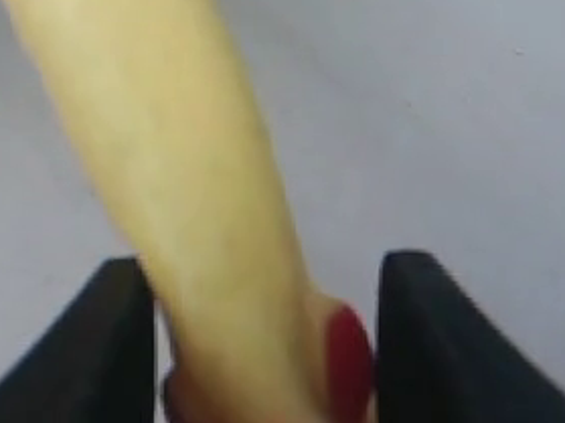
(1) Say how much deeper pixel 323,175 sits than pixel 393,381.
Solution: 30.0 cm.
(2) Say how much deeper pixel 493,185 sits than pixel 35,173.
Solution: 14.2 cm.
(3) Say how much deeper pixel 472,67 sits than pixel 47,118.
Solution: 12.0 cm.
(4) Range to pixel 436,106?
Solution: 44.0 cm.
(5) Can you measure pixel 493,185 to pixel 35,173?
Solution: 23.0 cm.
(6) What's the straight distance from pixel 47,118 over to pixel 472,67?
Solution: 20.6 cm.
